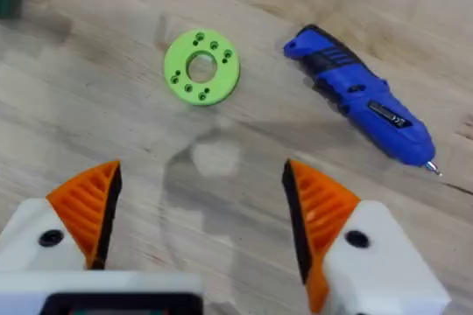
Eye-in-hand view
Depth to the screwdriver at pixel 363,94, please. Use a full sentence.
The estimated depth of the screwdriver at pixel 363,94 from the camera is 34.2 centimeters.
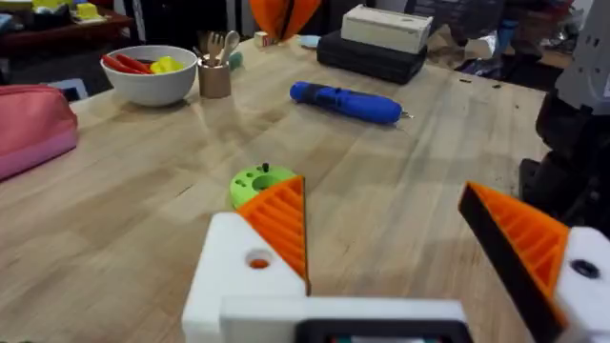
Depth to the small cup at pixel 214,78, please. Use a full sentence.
The estimated depth of the small cup at pixel 214,78 from the camera is 62.8 centimeters.
